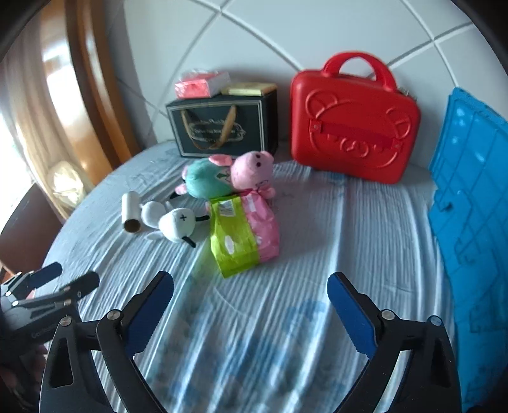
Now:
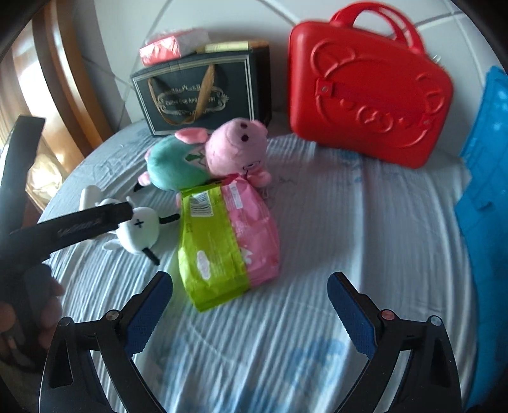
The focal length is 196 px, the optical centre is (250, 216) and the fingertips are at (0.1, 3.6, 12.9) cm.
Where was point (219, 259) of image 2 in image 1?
[240, 241]
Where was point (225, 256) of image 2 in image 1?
[243, 239]
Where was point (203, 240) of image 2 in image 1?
[229, 230]
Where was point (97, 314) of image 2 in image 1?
[135, 289]
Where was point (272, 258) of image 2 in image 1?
[275, 241]
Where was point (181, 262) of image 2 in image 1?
[213, 243]
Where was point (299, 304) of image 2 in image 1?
[293, 275]
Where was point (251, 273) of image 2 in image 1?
[261, 250]
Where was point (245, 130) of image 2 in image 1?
[259, 159]
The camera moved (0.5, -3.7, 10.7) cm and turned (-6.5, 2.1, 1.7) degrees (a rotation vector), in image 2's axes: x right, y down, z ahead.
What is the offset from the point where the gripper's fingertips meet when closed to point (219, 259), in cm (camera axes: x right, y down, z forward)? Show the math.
Same point in image 1: (240, 241)
Lens distortion: small
Corrected for the turn = (240, 241) rotated by (6.5, -2.1, -1.7) degrees = (233, 219)
Shift in y = 219 - 259 = -40 px
Pixels from centre = 219 - 216 = 3 px
Depth = (focal length * move down - pixels from centre * move ahead) / shift = (196 * (-3.7) - 3 * 10.7) / (-40) = (-725.2 - 32.1) / (-40) = -757.3 / (-40) = 18.9 cm
Right of the camera ~ -3.1 cm
Down from the camera ~ 4.3 cm
Offset = (right, down, depth) - fingertips = (-3.1, 4.3, 18.9) - (0.1, 3.6, 12.9) = (-3.2, 0.7, 6.0) cm
Between the fingers? no
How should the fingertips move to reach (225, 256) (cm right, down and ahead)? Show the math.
Same point in image 1: (243, 239)
Lens distortion: small
Corrected for the turn = (243, 239) rotated by (6.5, -2.1, -1.7) degrees = (236, 217)
Shift in y = 217 - 256 = -39 px
Pixels from centre = 217 - 216 = 1 px
Depth = (focal length * move down - pixels from centre * move ahead) / shift = (196 * (-3.7) - 1 * 10.7) / (-39) = (-725.2 - 10.7) / (-39) = -735.9 / (-39) = 18.9 cm
Right of the camera ~ -2.5 cm
Down from the camera ~ 4.0 cm
Offset = (right, down, depth) - fingertips = (-2.5, 4.0, 18.9) - (0.1, 3.6, 12.9) = (-2.6, 0.4, 6.0) cm
Between the fingers? no
